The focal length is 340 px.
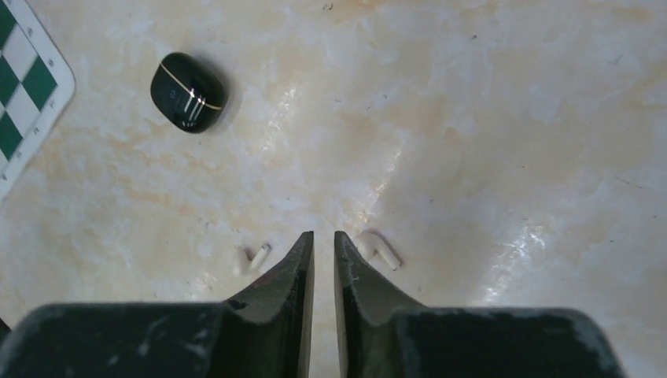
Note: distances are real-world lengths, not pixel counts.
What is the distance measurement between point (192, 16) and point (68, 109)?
0.156 metres

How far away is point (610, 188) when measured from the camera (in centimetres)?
16.6

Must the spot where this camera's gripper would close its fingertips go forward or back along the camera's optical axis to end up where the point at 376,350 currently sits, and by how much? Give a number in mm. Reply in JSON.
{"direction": "back", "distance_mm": 101}

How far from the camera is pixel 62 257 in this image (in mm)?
326

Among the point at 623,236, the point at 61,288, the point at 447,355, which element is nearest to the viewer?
the point at 447,355

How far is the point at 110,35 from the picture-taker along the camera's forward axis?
27.0cm

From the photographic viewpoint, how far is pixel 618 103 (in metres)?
0.161

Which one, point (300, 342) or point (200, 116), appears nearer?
point (300, 342)

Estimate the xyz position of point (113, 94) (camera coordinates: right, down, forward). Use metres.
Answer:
(-0.181, -0.079, 0.277)

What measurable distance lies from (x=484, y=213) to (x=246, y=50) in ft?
0.598

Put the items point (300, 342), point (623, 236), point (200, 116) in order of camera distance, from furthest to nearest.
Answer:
1. point (200, 116)
2. point (623, 236)
3. point (300, 342)

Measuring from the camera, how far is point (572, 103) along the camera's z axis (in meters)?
0.168

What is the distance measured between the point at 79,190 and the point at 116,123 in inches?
3.16

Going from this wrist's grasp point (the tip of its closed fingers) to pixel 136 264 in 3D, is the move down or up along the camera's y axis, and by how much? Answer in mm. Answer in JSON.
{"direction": "down", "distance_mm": 43}

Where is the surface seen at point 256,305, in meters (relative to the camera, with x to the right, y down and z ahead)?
(-0.016, 0.024, 0.071)

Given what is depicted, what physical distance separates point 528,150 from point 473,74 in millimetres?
49

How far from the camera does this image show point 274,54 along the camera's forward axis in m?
0.221

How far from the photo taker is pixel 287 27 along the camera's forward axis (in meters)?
0.216

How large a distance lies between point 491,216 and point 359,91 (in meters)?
0.105

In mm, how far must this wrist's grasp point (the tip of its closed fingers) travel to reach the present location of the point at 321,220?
75

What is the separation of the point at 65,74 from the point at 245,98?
0.187 metres

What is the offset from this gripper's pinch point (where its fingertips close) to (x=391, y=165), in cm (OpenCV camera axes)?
(3.8, -3.6, 5.4)

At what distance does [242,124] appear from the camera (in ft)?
0.775

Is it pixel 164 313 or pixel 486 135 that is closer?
pixel 164 313

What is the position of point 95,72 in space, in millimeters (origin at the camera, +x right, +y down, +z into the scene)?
(-199, -99, 281)

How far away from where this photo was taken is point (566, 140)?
0.170 metres
